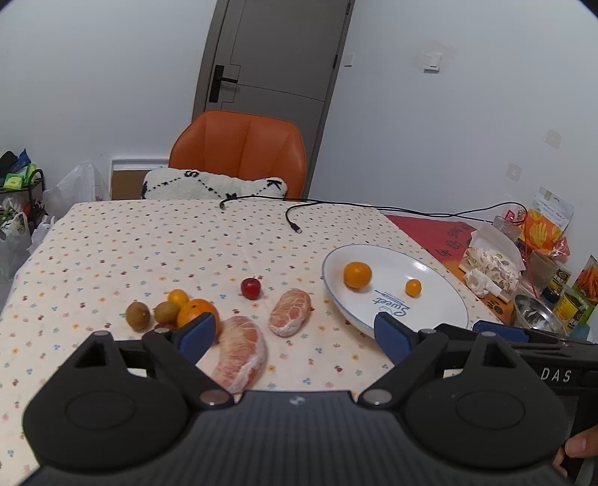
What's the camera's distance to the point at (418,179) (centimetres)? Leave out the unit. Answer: 114
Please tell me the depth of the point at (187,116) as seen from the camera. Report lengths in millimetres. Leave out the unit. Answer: 1452
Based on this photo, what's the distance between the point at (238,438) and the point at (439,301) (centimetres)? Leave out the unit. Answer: 39
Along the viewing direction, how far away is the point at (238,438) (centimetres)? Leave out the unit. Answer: 5
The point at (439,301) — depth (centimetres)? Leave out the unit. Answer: 36
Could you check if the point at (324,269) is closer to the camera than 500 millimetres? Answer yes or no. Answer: Yes
